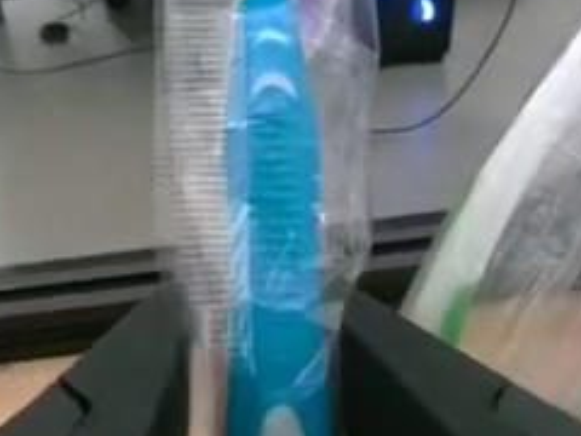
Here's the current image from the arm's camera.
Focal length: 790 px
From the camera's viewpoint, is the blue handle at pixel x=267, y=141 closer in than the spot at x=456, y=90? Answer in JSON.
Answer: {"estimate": true}
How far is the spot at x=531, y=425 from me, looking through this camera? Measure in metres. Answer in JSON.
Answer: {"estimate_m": 0.071}
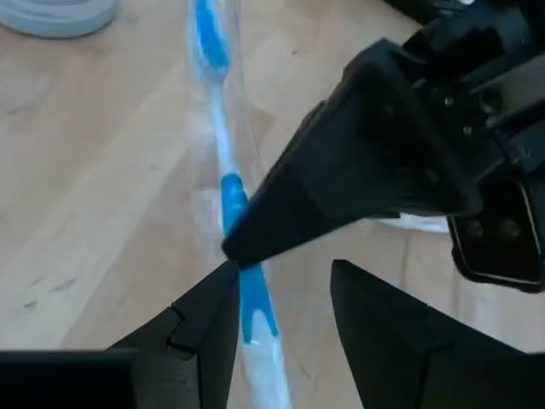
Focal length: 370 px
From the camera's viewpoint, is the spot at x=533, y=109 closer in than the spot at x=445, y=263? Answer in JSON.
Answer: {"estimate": true}
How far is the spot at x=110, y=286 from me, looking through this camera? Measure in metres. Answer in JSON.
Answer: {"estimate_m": 0.203}
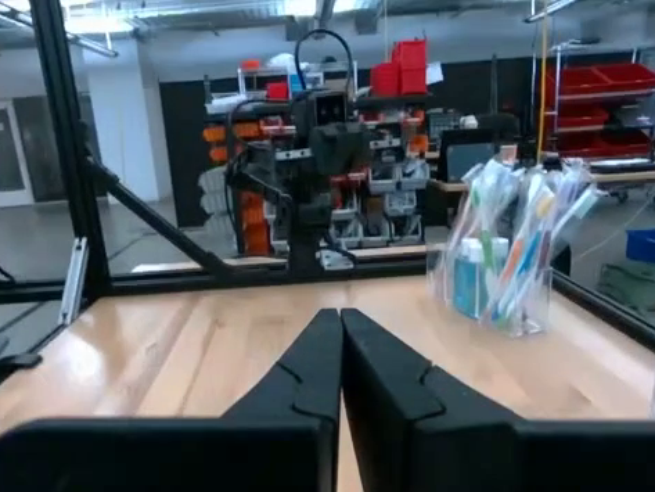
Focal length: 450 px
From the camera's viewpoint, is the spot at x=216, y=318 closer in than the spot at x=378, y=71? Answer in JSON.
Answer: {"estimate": true}
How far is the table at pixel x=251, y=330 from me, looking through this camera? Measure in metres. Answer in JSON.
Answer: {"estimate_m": 0.595}
